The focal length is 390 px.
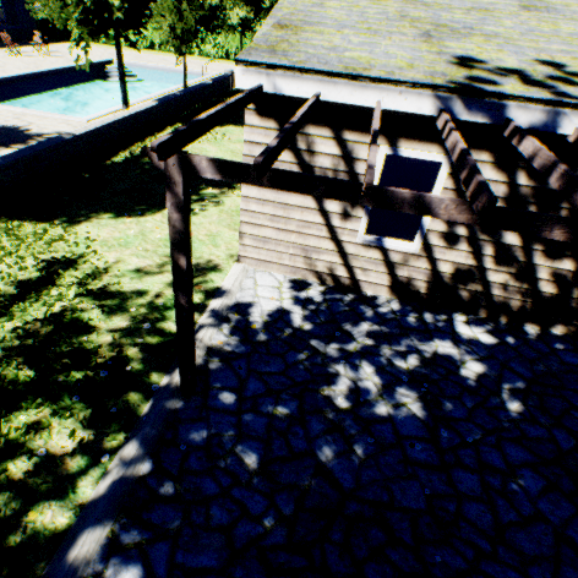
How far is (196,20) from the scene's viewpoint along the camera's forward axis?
1794cm

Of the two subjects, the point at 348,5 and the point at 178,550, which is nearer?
the point at 178,550

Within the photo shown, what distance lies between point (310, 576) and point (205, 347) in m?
3.13

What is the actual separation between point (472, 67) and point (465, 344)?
401cm

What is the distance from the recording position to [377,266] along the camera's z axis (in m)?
7.03

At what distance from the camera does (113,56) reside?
2808cm

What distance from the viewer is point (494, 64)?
5.82m

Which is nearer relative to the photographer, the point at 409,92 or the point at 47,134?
the point at 409,92

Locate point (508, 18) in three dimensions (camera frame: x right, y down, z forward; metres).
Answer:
(4.30, -5.31, 8.25)

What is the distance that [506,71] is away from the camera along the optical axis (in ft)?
18.4

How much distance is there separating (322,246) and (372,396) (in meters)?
2.82

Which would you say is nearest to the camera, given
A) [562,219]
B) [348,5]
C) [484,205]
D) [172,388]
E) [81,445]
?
[484,205]

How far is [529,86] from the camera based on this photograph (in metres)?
5.20

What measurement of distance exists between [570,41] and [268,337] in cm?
719

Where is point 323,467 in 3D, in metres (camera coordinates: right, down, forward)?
(0.38, 2.02, 4.39)

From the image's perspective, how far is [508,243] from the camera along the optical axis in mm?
6376

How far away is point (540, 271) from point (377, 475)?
172 inches

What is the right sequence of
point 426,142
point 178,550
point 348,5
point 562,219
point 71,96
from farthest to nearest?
point 71,96
point 348,5
point 426,142
point 178,550
point 562,219

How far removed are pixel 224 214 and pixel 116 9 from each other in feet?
26.1

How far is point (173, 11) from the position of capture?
17.0m

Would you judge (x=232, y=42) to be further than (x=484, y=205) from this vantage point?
Yes

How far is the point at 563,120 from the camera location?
5.08m

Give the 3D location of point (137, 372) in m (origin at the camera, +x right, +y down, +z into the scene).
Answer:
(-2.05, 1.14, 5.13)
